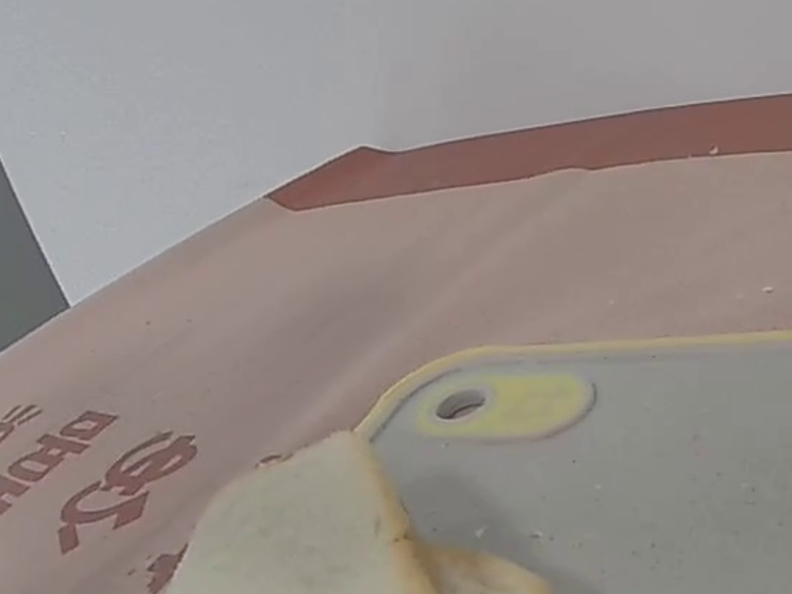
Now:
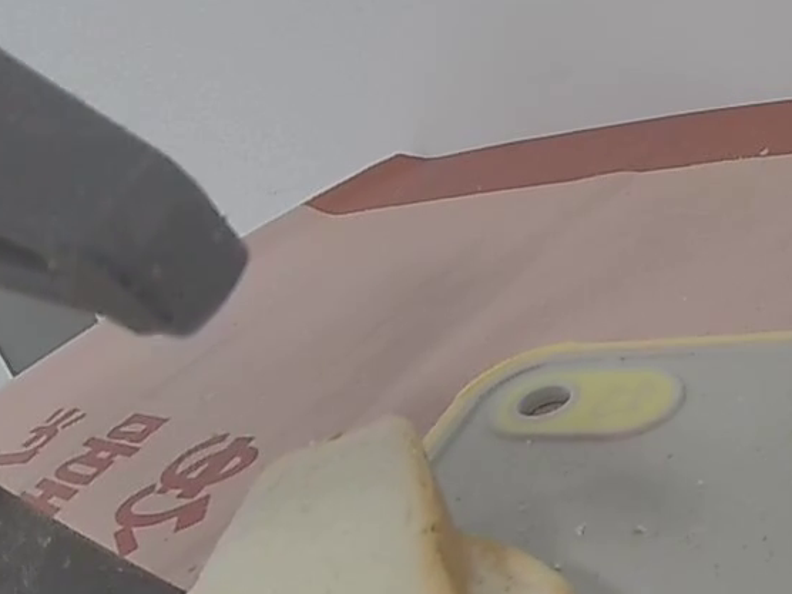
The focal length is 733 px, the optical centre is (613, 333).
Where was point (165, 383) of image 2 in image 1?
[118, 381]
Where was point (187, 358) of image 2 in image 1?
[141, 354]
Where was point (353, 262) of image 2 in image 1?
[306, 260]
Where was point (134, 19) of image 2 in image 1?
[102, 12]
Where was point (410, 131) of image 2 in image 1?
[375, 124]
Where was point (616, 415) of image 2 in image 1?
[529, 418]
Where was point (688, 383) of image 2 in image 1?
[600, 388]
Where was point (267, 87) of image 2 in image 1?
[231, 82]
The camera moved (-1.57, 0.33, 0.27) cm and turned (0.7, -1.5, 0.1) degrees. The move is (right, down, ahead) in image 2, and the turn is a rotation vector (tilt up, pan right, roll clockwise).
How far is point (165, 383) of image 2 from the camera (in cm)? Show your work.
In image 1: (118, 381)
Lens distortion: too large to triangulate
Depth ≈ 27.3 cm
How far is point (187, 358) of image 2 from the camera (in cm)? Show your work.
In image 1: (141, 354)
Lens distortion: too large to triangulate
Depth ≈ 29.8 cm
